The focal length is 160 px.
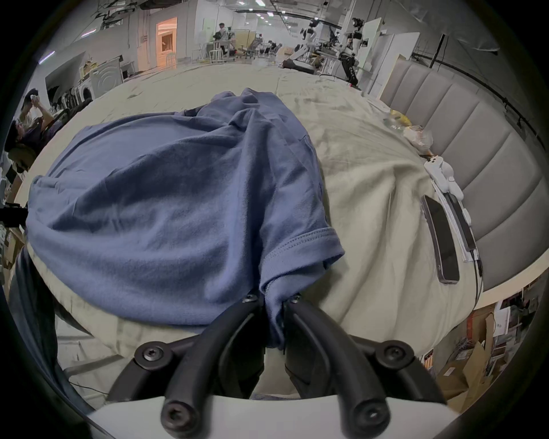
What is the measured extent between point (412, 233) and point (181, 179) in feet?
0.938

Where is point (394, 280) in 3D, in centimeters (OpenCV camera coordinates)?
(12.2, 6.2, 12.9)

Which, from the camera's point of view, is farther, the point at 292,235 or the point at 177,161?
the point at 177,161

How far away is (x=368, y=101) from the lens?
0.520 metres

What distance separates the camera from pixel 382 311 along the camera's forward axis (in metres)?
0.112

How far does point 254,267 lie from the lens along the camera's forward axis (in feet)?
0.385

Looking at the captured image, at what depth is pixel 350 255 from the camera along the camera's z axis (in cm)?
13.7

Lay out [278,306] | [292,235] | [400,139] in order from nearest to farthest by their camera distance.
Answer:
[278,306], [292,235], [400,139]

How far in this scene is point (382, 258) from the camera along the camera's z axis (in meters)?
0.140

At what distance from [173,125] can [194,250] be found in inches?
8.27

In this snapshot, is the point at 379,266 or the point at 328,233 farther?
the point at 379,266

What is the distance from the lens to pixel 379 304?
11.6cm

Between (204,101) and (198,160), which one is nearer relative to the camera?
(198,160)

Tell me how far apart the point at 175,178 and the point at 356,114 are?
18.23 inches

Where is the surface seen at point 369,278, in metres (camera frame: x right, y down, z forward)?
(0.088, 0.054, 0.128)

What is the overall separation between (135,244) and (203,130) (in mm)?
172

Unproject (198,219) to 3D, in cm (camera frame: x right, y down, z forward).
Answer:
(-6.6, 0.0, 13.0)

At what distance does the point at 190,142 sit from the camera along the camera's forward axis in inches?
5.76

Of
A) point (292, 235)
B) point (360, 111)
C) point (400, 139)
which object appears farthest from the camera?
point (360, 111)

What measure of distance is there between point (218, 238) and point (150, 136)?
20.9 cm

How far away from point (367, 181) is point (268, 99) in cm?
22.7

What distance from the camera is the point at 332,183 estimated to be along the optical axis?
7.24 inches

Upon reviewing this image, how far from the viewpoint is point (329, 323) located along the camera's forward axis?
6.3 cm
